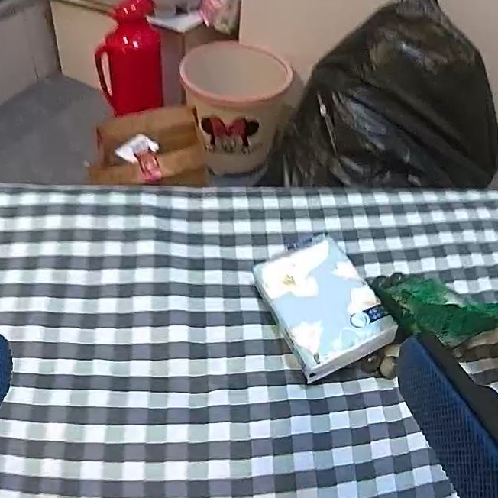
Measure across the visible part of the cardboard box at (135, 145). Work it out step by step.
Real span ~ 17.6 cm
Endpoints: (98, 145), (202, 145)
Span in the image = 202 - 98 = 104 px
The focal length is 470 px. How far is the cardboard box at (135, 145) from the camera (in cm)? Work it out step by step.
Depth = focal length * real span / span in the image = 470 * 17.6 / 104 = 79.5 cm
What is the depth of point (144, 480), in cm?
19.1
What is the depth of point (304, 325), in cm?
22.7
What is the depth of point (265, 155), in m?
1.000
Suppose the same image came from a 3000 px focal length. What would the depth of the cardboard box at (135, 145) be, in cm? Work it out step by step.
Depth = focal length * real span / span in the image = 3000 * 17.6 / 104 = 507.7 cm
